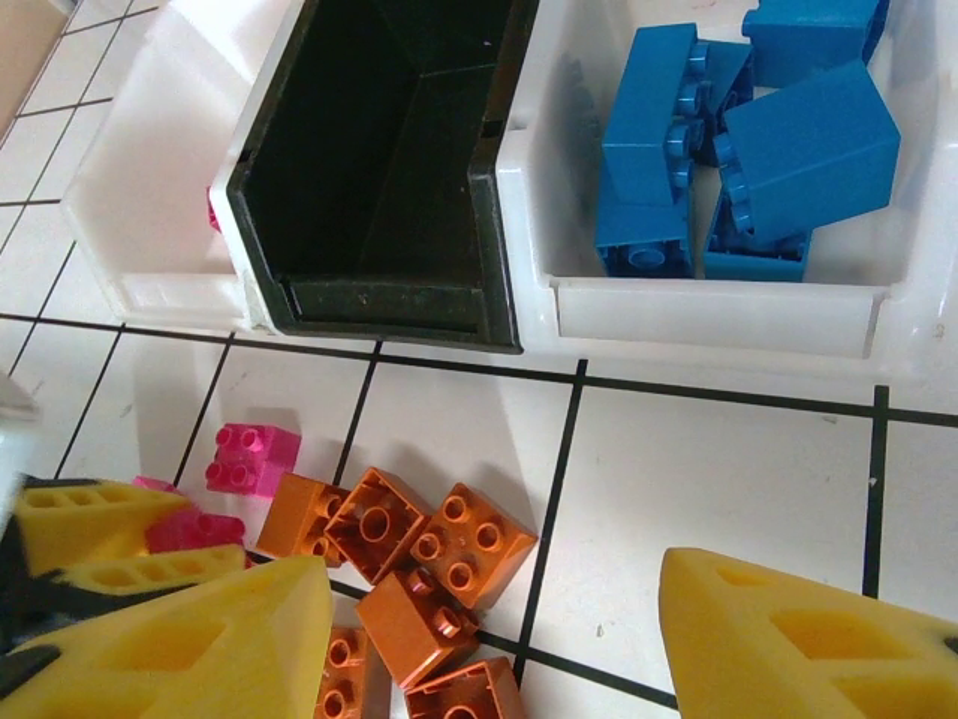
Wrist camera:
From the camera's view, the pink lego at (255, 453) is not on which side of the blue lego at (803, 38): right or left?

Right.

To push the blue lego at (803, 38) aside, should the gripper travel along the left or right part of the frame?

Right.

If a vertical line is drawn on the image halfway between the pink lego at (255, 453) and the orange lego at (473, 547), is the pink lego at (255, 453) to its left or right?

Left.

